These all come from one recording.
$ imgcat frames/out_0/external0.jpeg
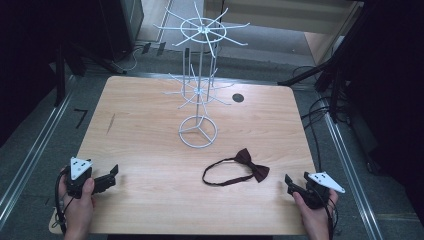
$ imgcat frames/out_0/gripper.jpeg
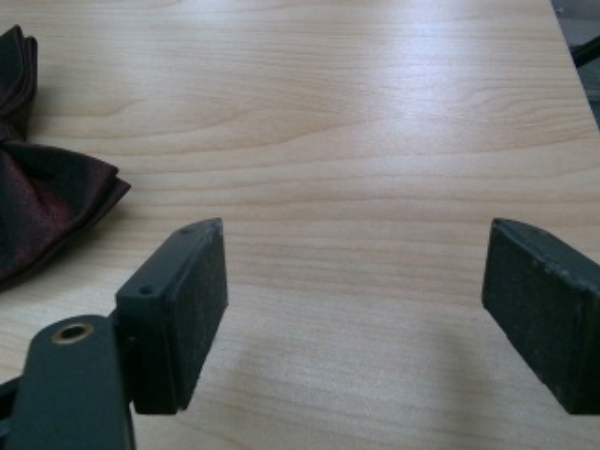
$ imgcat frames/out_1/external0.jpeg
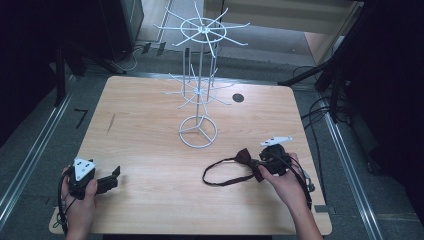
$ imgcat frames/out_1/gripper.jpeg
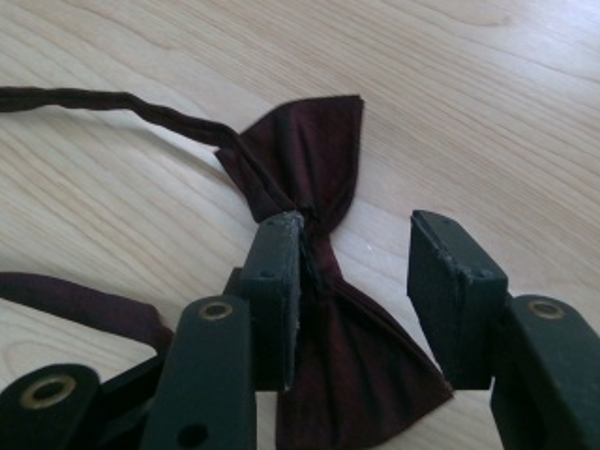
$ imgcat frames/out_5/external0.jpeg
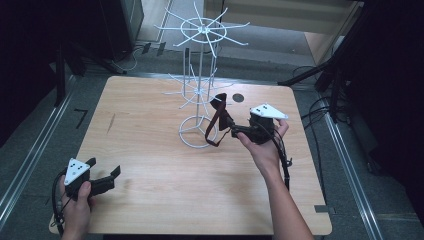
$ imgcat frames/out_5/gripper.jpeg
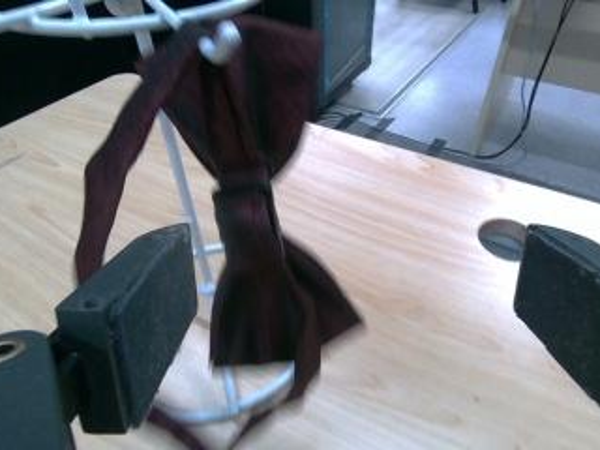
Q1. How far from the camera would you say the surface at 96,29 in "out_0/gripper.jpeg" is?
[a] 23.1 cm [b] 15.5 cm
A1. a

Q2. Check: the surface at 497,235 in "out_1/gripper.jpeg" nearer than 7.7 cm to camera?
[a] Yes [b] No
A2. b

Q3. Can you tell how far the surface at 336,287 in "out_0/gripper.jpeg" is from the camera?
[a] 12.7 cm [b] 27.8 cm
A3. a

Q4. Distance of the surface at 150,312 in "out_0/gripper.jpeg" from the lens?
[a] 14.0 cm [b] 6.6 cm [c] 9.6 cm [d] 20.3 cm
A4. b

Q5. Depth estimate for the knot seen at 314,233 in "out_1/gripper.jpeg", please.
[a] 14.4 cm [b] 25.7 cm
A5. a

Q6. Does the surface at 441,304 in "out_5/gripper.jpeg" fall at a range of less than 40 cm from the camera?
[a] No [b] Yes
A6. b

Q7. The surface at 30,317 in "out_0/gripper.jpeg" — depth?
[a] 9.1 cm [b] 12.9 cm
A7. b

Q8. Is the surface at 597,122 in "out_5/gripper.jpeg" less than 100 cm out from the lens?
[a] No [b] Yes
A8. a

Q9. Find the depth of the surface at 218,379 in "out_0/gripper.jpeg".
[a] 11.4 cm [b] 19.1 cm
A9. a

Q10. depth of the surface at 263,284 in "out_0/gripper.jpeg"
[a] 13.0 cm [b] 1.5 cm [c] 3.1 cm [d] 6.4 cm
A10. a

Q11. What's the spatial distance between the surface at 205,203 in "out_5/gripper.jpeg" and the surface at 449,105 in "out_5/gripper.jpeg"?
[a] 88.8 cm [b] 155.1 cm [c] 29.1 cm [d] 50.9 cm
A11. b

